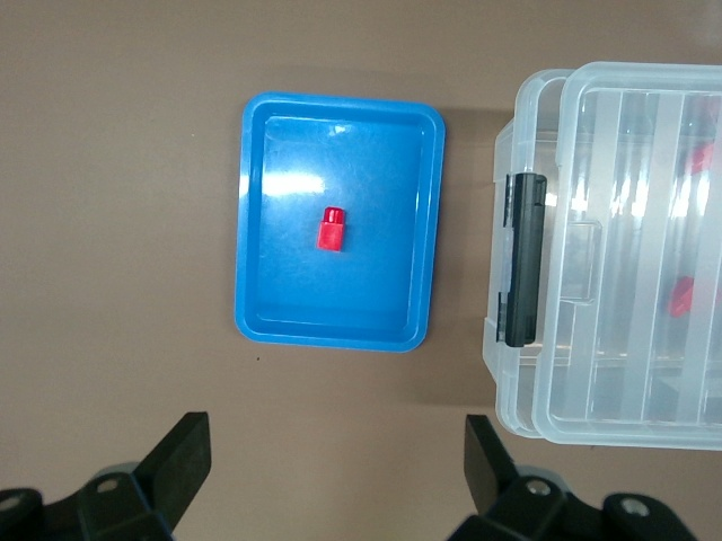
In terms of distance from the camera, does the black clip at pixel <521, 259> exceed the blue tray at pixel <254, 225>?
No.
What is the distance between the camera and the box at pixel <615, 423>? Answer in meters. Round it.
0.51 meters.
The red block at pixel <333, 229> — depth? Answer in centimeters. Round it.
58 centimeters.
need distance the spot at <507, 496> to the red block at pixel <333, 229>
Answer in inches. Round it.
19 inches.
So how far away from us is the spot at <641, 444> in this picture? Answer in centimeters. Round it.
48 centimeters.
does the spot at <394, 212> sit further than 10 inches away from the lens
Yes.
